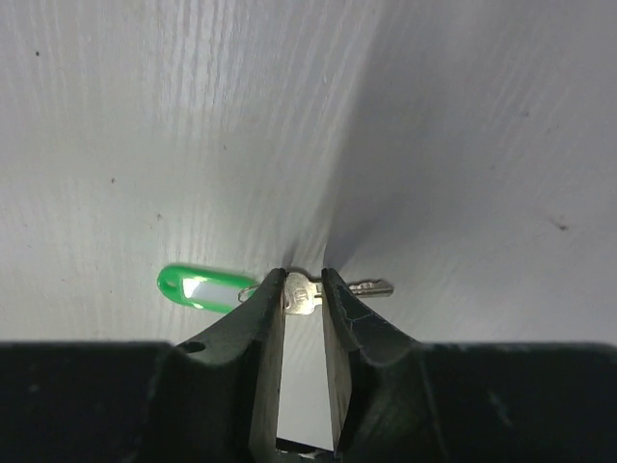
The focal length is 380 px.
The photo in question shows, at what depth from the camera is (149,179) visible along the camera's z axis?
0.135 metres

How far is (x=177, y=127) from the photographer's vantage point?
0.397 feet

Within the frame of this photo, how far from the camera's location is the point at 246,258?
0.152 metres

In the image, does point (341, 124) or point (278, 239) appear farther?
point (278, 239)

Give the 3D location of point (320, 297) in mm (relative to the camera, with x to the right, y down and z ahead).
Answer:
(5, 27, 159)

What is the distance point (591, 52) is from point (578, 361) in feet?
0.316

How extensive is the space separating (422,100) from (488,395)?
93 millimetres

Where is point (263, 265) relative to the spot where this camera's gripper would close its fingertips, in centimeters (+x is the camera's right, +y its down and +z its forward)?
(-1.6, -0.3, 0.4)

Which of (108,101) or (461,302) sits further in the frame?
(461,302)

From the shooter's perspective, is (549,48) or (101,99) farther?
(101,99)

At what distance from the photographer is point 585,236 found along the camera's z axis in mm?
127

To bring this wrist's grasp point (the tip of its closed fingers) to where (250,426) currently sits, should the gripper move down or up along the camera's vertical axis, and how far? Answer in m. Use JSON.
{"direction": "down", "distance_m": 0.016}

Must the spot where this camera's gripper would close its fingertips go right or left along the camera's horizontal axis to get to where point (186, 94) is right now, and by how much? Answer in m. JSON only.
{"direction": "left", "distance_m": 0.035}

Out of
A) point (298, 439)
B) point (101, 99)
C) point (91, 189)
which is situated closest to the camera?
point (101, 99)

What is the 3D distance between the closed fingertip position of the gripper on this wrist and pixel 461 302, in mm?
65

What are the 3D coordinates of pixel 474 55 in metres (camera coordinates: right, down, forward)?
(0.044, -0.047, 0.098)

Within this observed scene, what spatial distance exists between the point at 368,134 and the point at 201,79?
0.053 metres

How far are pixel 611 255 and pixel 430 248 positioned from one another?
0.062 m

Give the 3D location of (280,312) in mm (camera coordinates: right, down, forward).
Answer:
(-9, 24, 115)

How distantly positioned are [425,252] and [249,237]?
0.067m

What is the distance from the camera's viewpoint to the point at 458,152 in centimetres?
11.5

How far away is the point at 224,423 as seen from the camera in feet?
0.177

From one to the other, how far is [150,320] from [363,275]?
0.110 meters

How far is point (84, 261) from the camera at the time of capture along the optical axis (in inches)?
6.51

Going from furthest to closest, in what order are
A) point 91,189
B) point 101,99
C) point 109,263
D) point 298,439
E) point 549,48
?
1. point 298,439
2. point 109,263
3. point 91,189
4. point 101,99
5. point 549,48

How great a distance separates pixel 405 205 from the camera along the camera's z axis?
0.421ft

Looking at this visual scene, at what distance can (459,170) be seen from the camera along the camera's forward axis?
118 millimetres
